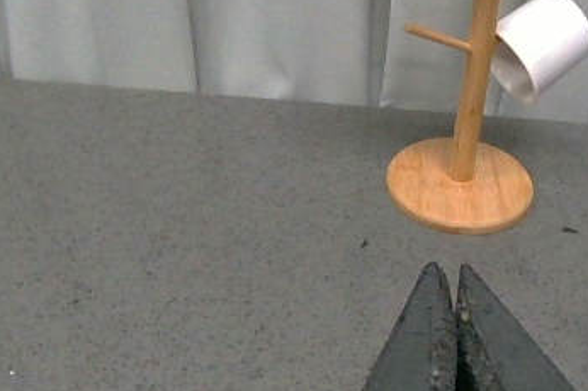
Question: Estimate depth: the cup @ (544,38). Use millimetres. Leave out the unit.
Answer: 520

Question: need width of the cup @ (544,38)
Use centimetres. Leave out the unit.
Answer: 6.1

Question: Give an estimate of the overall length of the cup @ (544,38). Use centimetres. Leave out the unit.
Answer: 9.0

